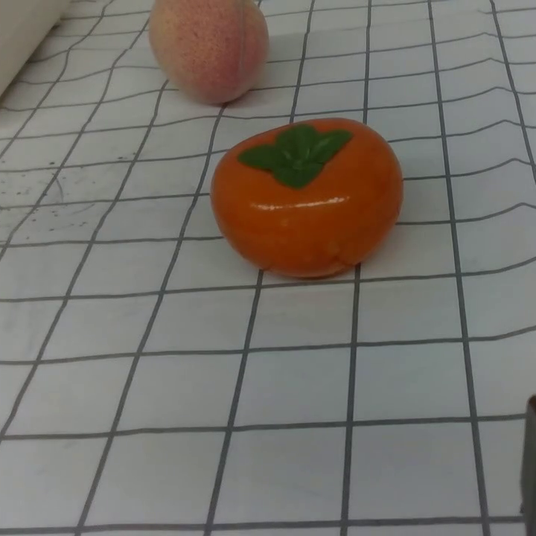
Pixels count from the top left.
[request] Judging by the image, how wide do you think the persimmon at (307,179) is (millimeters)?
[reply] 85
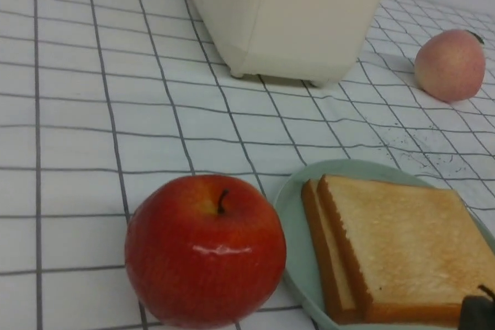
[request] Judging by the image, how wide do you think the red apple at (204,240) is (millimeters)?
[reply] 76
